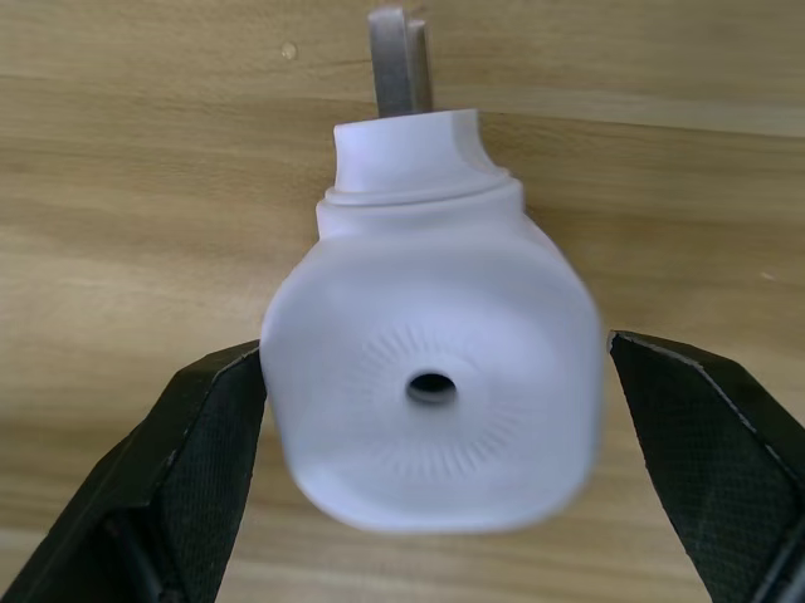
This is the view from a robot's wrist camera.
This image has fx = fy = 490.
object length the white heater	7.6 centimeters
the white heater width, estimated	4.7 centimeters
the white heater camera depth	8.6 centimeters
